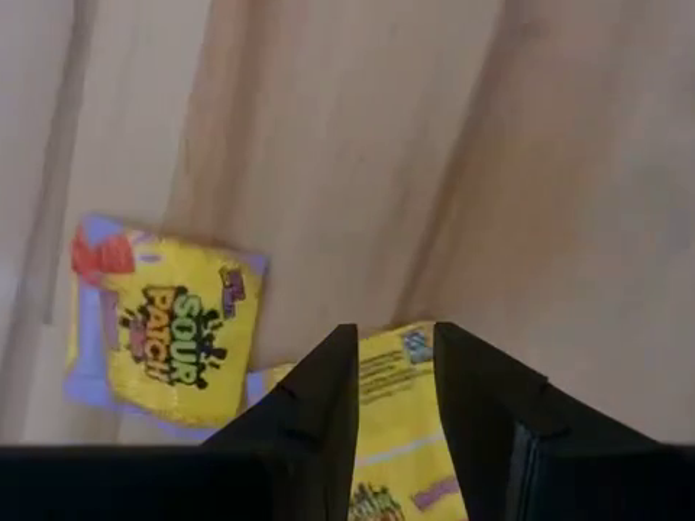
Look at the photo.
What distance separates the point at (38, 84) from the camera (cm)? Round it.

18 centimeters

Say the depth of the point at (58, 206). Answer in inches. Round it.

7 inches

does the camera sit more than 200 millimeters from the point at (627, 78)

nope

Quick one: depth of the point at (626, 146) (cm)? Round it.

14 centimeters

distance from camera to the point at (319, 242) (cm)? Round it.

17 centimeters

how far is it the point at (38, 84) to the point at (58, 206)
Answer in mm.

47 millimeters

